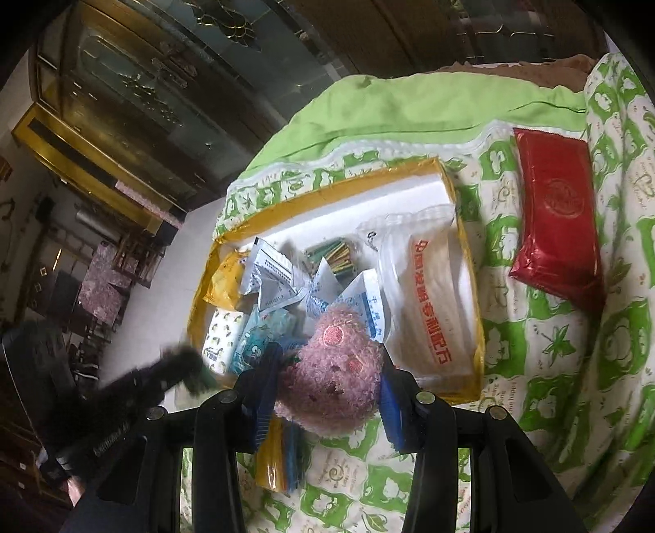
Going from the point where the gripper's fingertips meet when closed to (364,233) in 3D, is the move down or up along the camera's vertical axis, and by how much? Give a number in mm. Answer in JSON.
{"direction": "up", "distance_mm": 71}

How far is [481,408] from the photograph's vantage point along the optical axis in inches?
4.89

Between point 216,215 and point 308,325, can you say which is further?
point 216,215

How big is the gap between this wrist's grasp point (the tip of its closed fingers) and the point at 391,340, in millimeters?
49

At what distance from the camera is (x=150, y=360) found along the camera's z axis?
1569 mm

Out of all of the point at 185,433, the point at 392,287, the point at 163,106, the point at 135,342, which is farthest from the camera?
the point at 135,342

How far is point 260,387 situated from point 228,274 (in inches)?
8.36

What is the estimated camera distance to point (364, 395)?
92 millimetres

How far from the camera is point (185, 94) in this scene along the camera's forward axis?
35.08 inches

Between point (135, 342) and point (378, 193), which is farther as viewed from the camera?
point (135, 342)

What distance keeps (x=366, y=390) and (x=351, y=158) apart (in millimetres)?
236

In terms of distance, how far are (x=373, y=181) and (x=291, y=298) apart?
13.8cm

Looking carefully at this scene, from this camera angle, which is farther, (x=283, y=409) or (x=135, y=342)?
(x=135, y=342)

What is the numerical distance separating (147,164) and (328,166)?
2269 millimetres

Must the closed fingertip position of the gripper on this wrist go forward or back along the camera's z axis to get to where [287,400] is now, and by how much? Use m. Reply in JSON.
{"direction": "back", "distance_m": 0.029}

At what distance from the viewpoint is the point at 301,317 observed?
236 millimetres

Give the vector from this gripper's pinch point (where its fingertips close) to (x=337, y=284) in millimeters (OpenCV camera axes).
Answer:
(9, -35, 57)

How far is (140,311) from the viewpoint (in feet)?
6.971

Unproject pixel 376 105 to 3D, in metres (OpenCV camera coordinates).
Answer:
(0.064, -0.217, 0.248)

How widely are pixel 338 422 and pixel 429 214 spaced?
0.127m

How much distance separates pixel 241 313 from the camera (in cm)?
25.7

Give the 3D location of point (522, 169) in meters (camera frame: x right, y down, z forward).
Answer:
(0.164, -0.094, 0.144)

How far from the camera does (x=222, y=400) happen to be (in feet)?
0.244

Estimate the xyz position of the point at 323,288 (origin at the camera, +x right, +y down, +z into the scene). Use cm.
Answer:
(-0.1, 0.4, 18.3)

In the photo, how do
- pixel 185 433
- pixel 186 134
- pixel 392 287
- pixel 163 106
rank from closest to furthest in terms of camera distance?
pixel 185 433, pixel 392 287, pixel 163 106, pixel 186 134

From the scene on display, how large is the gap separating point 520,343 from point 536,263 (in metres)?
0.055

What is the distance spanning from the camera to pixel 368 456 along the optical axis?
0.154m
